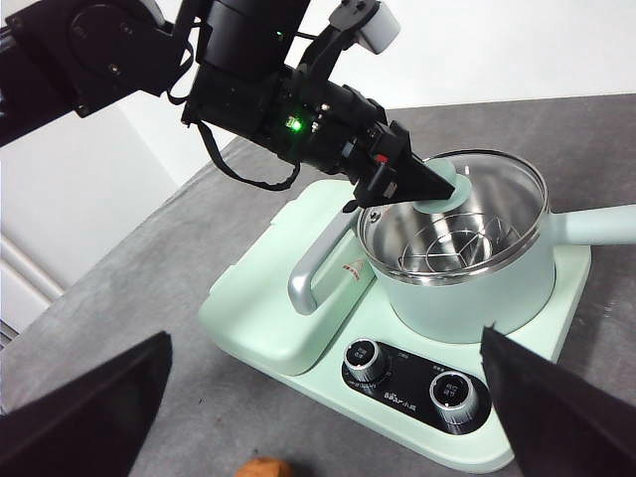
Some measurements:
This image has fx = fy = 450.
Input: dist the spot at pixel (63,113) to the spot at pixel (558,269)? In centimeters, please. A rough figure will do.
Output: Approximately 41 cm.
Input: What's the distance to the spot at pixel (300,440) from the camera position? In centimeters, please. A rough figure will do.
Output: Estimated at 45 cm.
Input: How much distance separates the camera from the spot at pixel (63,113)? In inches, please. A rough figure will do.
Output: I'd estimate 11 in.
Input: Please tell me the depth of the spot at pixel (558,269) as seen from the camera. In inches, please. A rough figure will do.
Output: It's 16 in away.
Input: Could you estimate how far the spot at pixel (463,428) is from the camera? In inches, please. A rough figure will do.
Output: Its depth is about 13 in.
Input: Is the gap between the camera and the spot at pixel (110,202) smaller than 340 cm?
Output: yes
